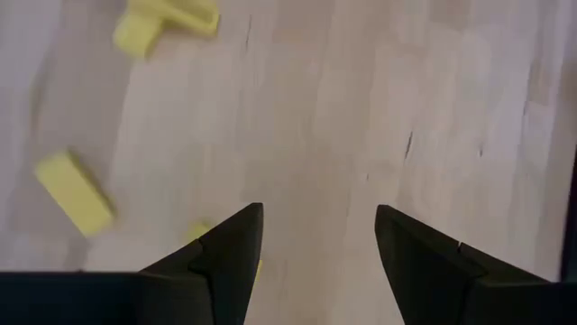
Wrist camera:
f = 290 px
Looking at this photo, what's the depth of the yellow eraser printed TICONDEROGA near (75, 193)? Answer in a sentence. Seen from the camera, the yellow eraser printed TICONDEROGA near (75, 193) lies at a depth of 19.3 centimetres.
